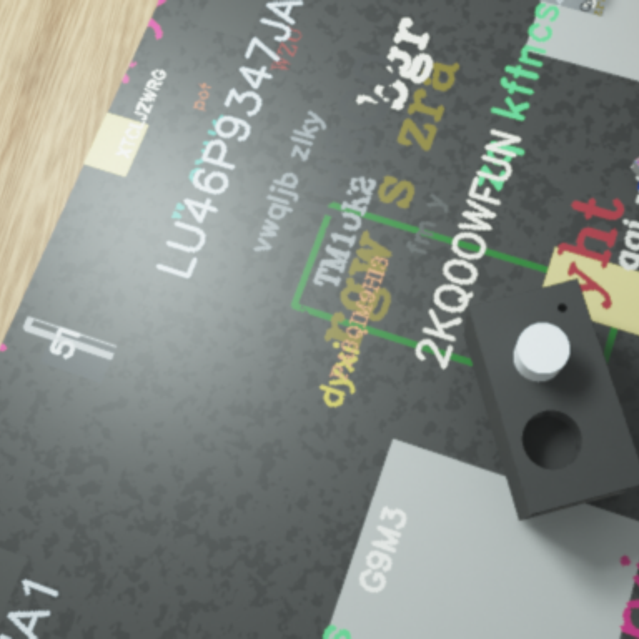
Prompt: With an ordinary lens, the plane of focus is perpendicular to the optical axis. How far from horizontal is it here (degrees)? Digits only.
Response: 17

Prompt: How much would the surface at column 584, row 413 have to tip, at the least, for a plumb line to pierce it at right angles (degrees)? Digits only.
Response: 1

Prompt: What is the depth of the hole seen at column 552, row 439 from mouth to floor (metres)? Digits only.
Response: 0.017

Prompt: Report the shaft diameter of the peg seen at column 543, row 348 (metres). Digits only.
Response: 0.023

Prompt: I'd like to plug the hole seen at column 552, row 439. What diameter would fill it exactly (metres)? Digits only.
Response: 0.027

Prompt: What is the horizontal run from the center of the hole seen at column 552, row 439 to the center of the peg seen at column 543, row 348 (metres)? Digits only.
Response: 0.038

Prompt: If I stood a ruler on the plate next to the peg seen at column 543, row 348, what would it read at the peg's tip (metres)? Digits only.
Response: 0.019

